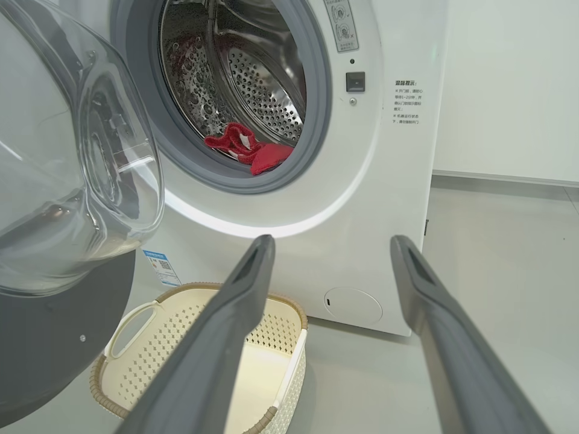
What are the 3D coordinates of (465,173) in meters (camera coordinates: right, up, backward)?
(0.562, 0.139, -0.892)

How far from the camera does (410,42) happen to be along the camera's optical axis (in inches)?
10.50

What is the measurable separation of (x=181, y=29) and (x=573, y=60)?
0.90m

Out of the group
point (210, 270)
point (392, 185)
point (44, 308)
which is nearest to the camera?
point (44, 308)

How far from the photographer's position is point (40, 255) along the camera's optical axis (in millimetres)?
242

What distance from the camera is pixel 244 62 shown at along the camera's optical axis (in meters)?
0.72

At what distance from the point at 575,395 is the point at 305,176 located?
1.792 ft

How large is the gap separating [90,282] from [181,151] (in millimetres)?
250

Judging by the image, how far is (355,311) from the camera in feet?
1.72

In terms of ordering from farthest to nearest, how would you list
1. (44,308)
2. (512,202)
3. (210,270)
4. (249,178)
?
(512,202), (210,270), (249,178), (44,308)

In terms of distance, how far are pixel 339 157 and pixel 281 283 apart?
27.5 centimetres

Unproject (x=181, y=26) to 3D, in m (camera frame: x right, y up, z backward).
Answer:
(-0.220, 0.388, -0.618)

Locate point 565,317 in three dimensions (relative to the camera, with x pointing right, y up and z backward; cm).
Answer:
(53.9, -19.9, -51.6)

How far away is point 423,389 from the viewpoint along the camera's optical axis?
1.501ft

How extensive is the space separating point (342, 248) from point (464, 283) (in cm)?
37.0

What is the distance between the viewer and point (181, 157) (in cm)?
49.8

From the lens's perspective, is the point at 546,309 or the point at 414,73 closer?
the point at 414,73

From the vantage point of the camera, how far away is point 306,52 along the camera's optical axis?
32.1 cm

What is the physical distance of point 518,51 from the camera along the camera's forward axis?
65.7 cm

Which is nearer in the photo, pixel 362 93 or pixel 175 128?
pixel 362 93

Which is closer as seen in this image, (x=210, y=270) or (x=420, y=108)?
(x=420, y=108)

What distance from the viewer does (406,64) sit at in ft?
0.91

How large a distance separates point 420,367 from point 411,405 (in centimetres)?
6.6
